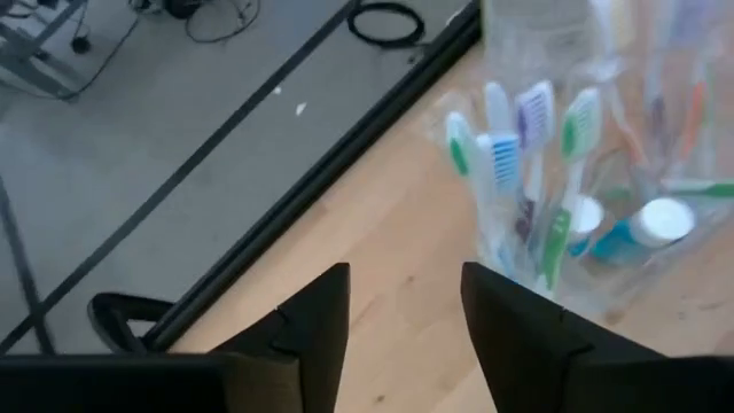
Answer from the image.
Where along the depth axis is the surface at (302,340), counting from the camera? Measure in cm.
Answer:
Around 6.3 cm.
Is the surface at (467,21) set back farther from the camera than the surface at (482,299)?
Answer:
Yes.
How much distance separates the camera from the surface at (497,189)? Measure in cm.
Answer:
Around 15.8 cm.
How far off is the surface at (482,299) from the surface at (387,63)? Measure in cm.
Answer:
Around 151.7 cm.
